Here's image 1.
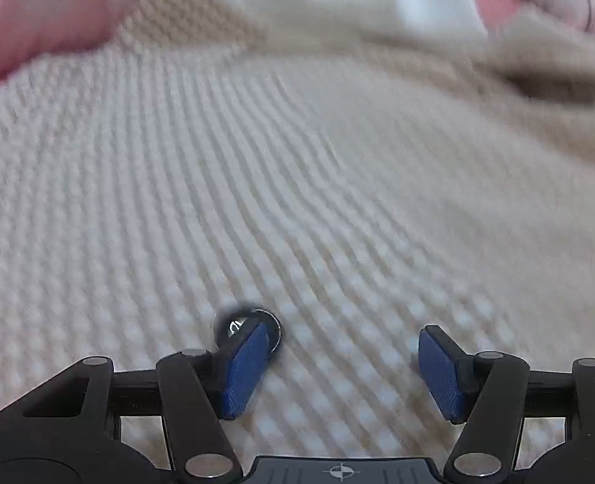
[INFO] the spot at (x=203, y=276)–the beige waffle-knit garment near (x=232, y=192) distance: 6.2 cm
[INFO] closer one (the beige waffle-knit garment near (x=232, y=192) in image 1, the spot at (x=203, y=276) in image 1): The spot at (x=203, y=276) in image 1
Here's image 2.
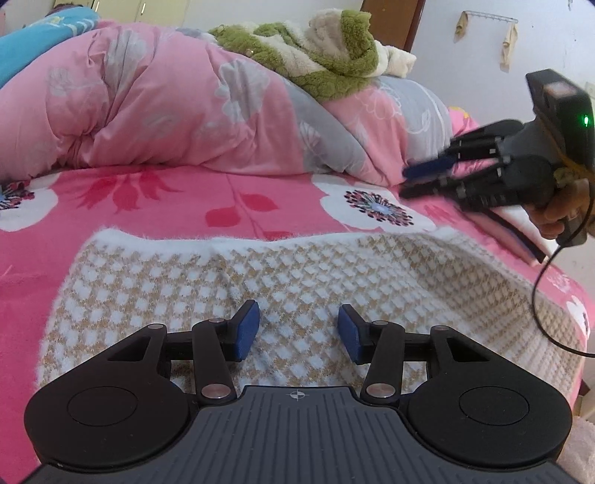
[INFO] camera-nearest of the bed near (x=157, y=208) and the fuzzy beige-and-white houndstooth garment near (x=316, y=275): The fuzzy beige-and-white houndstooth garment
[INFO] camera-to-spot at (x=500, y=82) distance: 111.2 cm
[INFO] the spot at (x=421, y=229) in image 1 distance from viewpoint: 23.5 cm
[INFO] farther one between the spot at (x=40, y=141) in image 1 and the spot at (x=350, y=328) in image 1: The spot at (x=40, y=141) in image 1
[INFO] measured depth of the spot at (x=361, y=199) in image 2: 48.5 cm
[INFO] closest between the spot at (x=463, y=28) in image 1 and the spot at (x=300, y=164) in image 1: The spot at (x=300, y=164) in image 1
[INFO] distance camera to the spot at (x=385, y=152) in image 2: 51.5 cm
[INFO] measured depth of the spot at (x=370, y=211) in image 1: 24.1 cm
